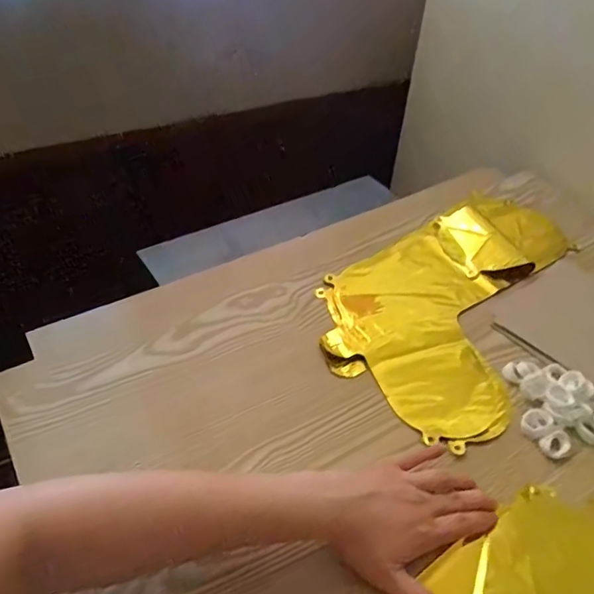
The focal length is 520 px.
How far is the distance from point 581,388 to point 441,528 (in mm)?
218

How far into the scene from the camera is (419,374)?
20.90 inches

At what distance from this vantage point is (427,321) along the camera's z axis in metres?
0.584

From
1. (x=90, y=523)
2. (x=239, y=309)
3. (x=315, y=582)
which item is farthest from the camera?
(x=239, y=309)

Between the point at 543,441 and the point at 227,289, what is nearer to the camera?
the point at 543,441

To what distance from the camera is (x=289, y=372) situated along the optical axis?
52.2 centimetres

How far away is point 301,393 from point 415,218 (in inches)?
13.63

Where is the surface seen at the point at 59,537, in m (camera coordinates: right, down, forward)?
(-0.136, 0.138, 0.296)

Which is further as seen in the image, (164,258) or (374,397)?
(164,258)

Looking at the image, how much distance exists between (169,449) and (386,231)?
41.4 centimetres

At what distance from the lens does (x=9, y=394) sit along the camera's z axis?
1.589 ft

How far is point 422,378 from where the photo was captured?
1.730 ft

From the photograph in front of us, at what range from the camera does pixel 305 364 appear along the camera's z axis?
0.530 meters

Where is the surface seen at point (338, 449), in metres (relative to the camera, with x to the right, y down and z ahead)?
(0.037, 0.137, 0.461)

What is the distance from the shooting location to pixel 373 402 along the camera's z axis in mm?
504

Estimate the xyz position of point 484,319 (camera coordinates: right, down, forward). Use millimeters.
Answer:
(220, 26, 603)

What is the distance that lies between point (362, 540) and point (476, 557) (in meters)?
0.100

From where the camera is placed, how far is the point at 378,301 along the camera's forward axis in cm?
60.6

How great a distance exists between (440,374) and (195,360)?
9.98 inches

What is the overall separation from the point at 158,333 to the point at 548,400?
0.398 m

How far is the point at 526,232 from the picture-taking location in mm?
725

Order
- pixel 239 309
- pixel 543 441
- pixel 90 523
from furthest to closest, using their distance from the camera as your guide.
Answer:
pixel 239 309
pixel 543 441
pixel 90 523

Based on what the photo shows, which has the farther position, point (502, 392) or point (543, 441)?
point (502, 392)
